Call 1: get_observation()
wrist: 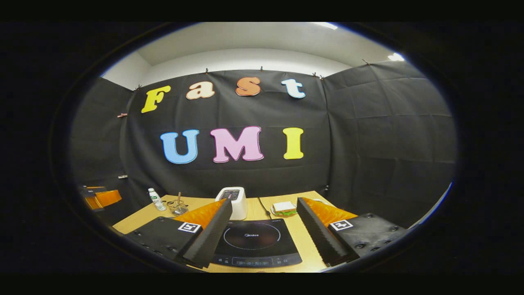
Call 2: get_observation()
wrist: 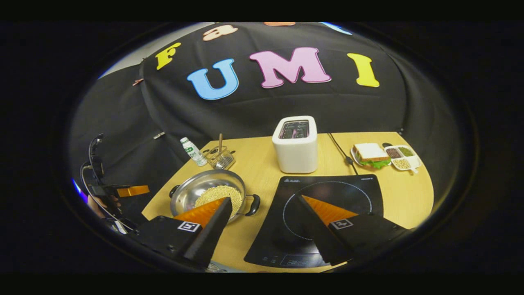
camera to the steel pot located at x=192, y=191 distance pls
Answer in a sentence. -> The range from the camera to the steel pot located at x=192, y=191 is 40.7 cm.
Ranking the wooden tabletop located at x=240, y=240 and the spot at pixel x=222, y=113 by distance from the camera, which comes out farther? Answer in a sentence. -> Of the wooden tabletop located at x=240, y=240 and the spot at pixel x=222, y=113, the one sitting further away is the spot at pixel x=222, y=113.
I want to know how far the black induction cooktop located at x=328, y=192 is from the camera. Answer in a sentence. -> The camera sees the black induction cooktop located at x=328, y=192 at a depth of 25.5 cm.
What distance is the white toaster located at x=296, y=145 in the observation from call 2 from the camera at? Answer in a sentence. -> The white toaster located at x=296, y=145 in the observation from call 2 sits 31.7 cm from the camera.
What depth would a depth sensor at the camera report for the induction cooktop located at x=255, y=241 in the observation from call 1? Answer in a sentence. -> The distance from the camera to the induction cooktop located at x=255, y=241 in the observation from call 1 comes out to 32.9 cm.
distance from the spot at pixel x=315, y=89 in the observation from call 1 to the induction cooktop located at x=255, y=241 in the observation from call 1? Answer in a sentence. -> The estimated distance from the induction cooktop located at x=255, y=241 in the observation from call 1 to the spot at pixel x=315, y=89 in the observation from call 1 is 125.9 cm.
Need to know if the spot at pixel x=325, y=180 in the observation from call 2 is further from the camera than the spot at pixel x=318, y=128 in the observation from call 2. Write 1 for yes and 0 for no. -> 0
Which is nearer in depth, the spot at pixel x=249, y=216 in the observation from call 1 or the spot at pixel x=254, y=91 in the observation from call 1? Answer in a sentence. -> Out of the spot at pixel x=249, y=216 in the observation from call 1 and the spot at pixel x=254, y=91 in the observation from call 1, closest to the camera is the spot at pixel x=249, y=216 in the observation from call 1.
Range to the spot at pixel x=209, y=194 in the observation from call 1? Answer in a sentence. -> The camera sees the spot at pixel x=209, y=194 in the observation from call 1 at a depth of 88.1 cm.
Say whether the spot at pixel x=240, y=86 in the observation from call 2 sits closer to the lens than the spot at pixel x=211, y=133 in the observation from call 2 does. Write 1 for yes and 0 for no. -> 1
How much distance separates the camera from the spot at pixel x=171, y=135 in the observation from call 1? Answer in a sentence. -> Along the camera's viewing axis, the spot at pixel x=171, y=135 in the observation from call 1 is 76.9 cm out.
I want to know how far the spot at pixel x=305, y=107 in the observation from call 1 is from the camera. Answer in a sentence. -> From where the picture was taken, the spot at pixel x=305, y=107 in the observation from call 1 is about 87.2 cm away.
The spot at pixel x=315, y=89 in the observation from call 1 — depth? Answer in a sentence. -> The z-distance from the camera to the spot at pixel x=315, y=89 in the observation from call 1 is 85.9 cm.
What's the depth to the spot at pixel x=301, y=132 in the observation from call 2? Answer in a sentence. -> The distance from the camera to the spot at pixel x=301, y=132 in the observation from call 2 is 35.2 cm.
